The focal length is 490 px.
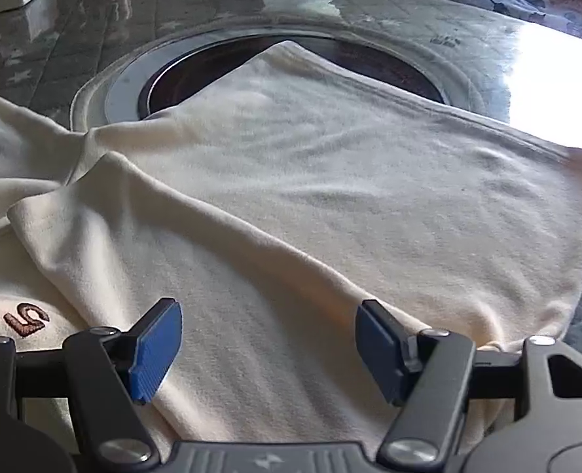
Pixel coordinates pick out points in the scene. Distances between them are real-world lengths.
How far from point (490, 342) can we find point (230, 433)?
0.110 meters

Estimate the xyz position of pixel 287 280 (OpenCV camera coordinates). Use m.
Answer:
(-0.002, 0.018, 0.206)

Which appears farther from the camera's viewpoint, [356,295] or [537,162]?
[537,162]

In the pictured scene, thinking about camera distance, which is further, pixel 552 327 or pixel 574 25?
pixel 574 25

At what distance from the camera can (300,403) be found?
172 mm

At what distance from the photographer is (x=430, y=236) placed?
240 millimetres

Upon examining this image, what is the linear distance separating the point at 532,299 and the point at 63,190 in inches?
9.58

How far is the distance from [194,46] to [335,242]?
0.935 ft

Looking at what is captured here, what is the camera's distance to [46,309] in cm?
18.6

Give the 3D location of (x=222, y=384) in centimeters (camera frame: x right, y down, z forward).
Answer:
(-2.5, 5.6, 17.8)

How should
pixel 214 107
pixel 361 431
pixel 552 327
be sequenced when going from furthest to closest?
pixel 214 107 → pixel 552 327 → pixel 361 431

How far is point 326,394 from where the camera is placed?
6.87 inches

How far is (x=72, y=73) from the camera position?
0.381m

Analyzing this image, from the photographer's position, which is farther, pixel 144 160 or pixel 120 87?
pixel 120 87

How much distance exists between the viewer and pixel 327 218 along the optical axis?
0.812ft

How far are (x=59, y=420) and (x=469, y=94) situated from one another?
0.364 meters

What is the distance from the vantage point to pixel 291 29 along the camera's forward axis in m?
0.460

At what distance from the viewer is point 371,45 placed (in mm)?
433

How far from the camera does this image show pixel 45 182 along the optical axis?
24.6 centimetres

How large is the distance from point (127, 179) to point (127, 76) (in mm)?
182

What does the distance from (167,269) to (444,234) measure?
13.7 centimetres

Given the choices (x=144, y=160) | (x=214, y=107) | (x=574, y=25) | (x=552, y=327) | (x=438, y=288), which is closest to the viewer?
(x=552, y=327)

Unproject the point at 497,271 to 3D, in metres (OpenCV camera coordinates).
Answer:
(0.100, 0.018, 0.222)
